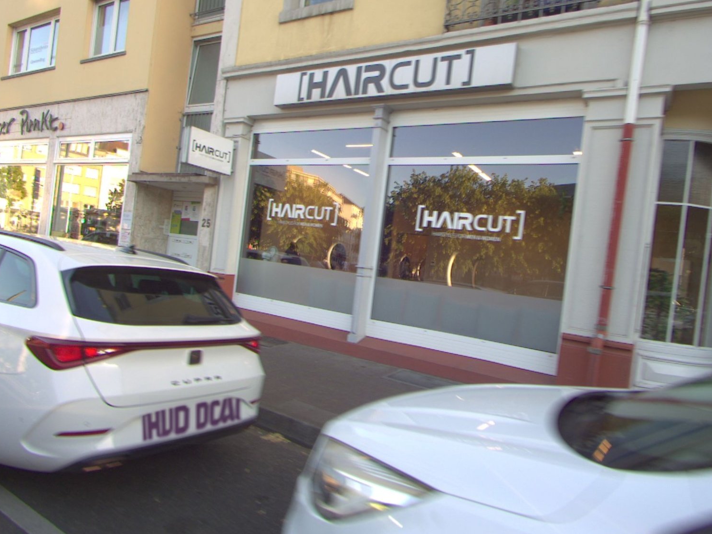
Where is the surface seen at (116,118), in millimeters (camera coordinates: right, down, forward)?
(-5344, -3192, 10828)

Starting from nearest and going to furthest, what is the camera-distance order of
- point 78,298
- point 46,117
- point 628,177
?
1. point 78,298
2. point 628,177
3. point 46,117

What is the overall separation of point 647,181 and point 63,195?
1306 cm

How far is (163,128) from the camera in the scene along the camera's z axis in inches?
417

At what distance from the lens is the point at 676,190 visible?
8.81 metres

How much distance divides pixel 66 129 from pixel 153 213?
3.68 meters

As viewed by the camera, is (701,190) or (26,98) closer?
(701,190)

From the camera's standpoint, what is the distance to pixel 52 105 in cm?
1242

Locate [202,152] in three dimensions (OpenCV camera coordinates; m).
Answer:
(-2.57, -1.83, 8.05)

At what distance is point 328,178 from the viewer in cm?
1141

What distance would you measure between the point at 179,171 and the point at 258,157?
2864 millimetres

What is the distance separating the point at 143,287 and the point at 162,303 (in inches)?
6.7

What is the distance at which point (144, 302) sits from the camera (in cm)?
296

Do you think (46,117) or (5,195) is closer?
(46,117)

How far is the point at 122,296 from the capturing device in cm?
288

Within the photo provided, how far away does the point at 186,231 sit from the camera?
1131 cm

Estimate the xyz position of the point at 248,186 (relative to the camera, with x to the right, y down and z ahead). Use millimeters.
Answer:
(-1973, -1414, 8781)

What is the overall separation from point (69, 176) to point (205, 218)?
5957 mm

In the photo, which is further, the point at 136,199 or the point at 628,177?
the point at 136,199

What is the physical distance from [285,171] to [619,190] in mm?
6700

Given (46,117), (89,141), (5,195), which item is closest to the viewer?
(89,141)

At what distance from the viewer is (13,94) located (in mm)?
13684

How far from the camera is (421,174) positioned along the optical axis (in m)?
11.3
